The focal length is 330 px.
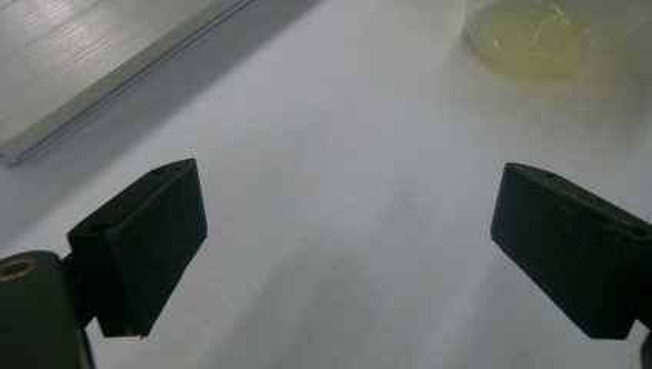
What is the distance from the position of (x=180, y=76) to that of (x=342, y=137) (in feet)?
0.358

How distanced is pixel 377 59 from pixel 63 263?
183 millimetres

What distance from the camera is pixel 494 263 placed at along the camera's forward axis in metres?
0.136

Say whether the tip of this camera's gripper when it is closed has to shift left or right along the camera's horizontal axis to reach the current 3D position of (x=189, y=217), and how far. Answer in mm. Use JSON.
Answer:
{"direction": "left", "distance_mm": 46}

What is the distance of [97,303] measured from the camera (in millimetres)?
66

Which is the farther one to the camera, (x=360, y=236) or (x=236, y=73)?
(x=236, y=73)

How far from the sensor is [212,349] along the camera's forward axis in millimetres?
125

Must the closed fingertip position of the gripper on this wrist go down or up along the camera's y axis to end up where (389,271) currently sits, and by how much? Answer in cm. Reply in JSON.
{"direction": "down", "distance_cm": 3.3}

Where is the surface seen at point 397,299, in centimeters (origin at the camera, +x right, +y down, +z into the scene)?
(2.8, 4.5, 13.1)

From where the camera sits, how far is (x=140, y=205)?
0.233 feet

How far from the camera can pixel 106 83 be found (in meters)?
0.186

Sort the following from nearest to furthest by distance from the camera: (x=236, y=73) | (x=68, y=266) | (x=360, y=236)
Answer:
(x=68, y=266) → (x=360, y=236) → (x=236, y=73)

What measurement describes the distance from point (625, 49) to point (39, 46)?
0.348m

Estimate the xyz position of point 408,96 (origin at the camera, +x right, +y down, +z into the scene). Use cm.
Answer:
(4.5, -4.9, 18.4)

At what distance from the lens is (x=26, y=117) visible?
0.171m

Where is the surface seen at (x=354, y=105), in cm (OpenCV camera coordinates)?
(1.5, -4.3, 18.3)

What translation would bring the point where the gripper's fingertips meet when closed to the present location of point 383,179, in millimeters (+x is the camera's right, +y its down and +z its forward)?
(17, -5, 47)

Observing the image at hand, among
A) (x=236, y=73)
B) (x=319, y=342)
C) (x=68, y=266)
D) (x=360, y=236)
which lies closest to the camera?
(x=68, y=266)

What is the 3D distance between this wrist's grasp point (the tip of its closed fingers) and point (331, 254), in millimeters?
41

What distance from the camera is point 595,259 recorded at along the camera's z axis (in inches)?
2.63

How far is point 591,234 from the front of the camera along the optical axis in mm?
68

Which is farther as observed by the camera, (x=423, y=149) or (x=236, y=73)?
(x=236, y=73)

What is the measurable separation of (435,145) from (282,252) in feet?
0.301

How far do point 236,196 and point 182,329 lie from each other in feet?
0.198

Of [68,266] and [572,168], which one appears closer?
[68,266]

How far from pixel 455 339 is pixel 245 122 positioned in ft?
0.464

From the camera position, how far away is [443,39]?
0.206 meters
